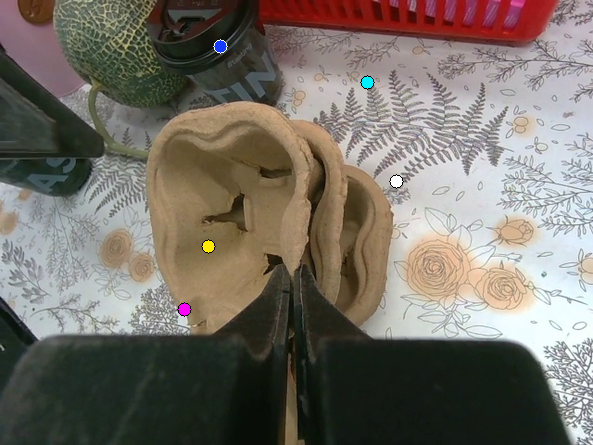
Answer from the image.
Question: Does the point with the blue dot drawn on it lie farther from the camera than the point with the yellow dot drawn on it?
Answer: yes

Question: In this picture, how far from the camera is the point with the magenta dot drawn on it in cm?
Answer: 18.5 cm

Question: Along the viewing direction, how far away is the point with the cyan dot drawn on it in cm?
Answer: 31.5 cm

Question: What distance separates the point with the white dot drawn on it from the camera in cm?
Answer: 27.8 cm

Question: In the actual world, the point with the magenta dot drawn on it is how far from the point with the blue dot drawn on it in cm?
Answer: 17.9 cm

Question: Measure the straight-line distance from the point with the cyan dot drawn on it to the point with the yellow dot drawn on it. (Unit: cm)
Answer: 21.2 cm

